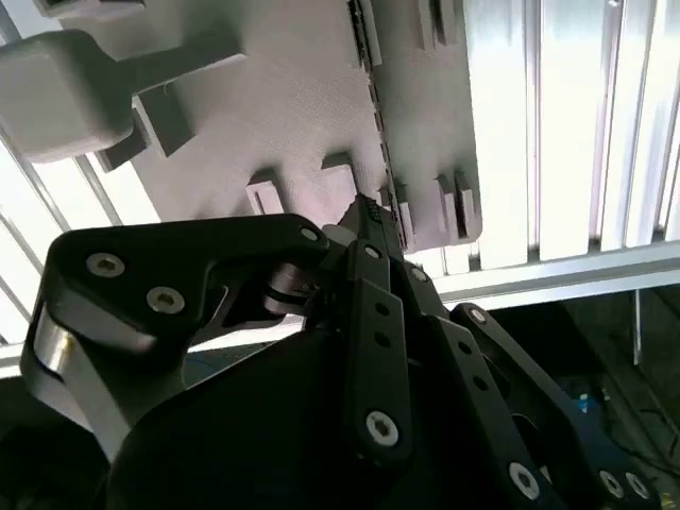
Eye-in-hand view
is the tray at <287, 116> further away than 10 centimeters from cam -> Yes
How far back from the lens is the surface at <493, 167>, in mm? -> 254 millimeters
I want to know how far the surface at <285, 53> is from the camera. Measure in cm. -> 22.3 centimeters
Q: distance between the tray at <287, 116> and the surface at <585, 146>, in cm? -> 17.5 centimeters
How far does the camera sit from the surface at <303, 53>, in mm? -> 223 millimeters
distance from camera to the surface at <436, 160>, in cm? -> 24.9 centimeters
